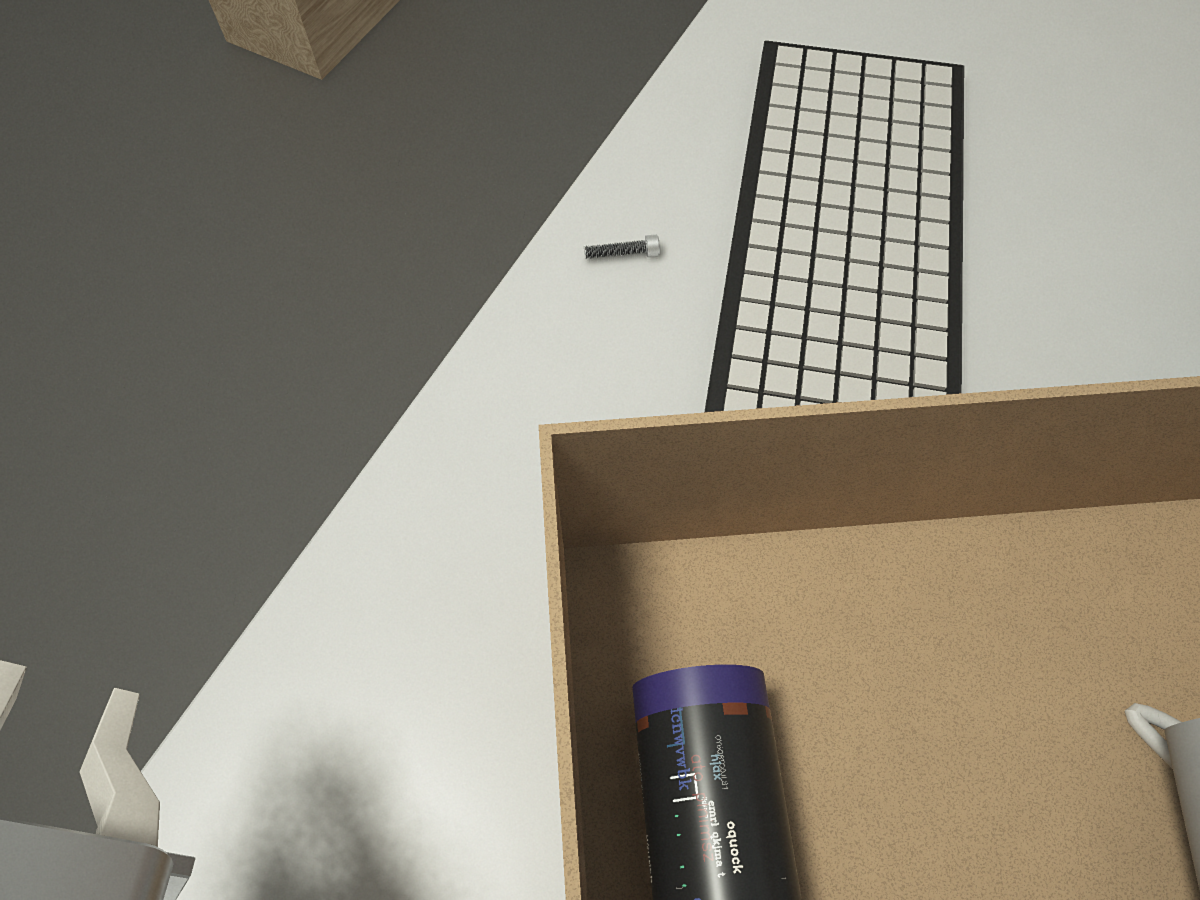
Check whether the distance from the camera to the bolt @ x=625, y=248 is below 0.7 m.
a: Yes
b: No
a
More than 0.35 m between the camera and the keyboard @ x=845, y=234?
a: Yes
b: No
a
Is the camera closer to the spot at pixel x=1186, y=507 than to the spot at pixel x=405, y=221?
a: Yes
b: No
a
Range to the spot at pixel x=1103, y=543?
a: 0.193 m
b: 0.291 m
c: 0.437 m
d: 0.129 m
c
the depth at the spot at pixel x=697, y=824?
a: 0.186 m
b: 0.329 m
b
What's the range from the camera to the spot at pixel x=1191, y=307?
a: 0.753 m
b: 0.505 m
b
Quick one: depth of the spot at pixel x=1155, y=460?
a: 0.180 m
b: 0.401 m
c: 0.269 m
b
